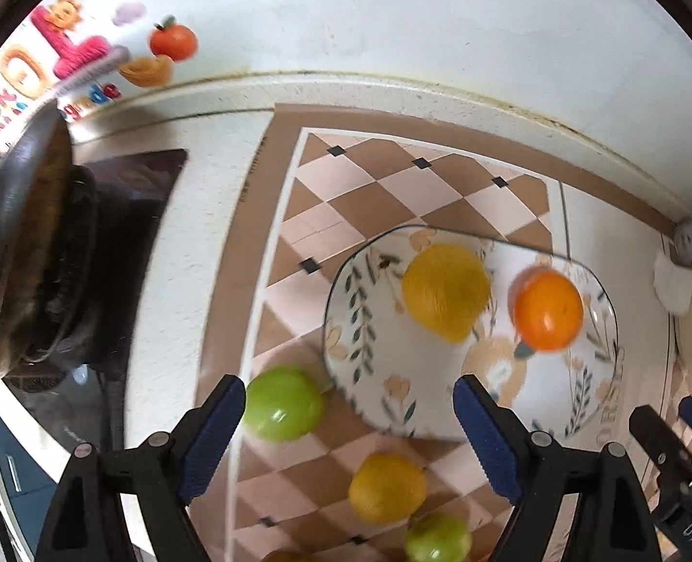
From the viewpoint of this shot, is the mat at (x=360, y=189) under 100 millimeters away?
no
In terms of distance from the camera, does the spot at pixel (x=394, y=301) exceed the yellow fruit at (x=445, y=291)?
yes
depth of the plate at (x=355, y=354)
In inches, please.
8.5 inches
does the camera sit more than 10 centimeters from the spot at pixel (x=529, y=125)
yes
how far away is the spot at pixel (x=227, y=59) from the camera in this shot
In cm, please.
22.9 centimeters
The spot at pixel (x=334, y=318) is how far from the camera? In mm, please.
211 millimeters
